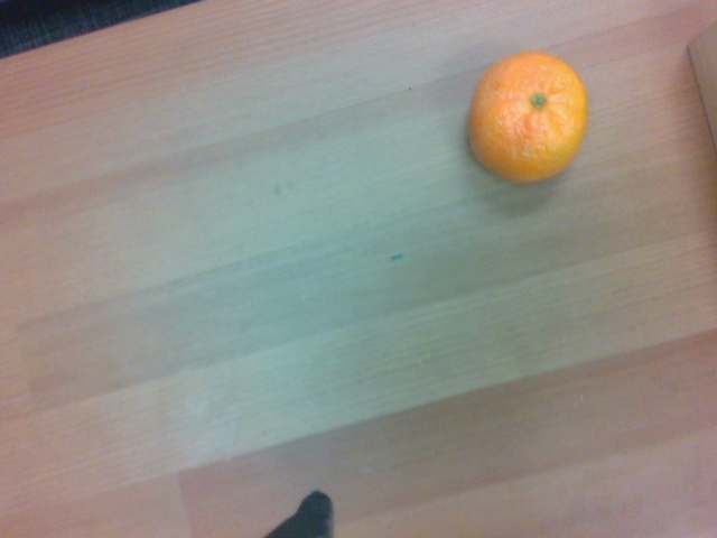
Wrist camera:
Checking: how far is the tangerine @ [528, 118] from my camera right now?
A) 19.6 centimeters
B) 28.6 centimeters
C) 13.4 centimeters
B
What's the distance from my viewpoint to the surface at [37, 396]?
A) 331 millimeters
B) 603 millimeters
A
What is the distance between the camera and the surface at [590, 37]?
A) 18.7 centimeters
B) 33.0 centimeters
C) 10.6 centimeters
B
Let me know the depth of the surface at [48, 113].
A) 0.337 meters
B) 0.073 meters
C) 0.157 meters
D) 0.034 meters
A
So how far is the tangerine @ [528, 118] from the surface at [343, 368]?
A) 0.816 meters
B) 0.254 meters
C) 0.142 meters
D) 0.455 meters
C
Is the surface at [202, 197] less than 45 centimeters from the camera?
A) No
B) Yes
B
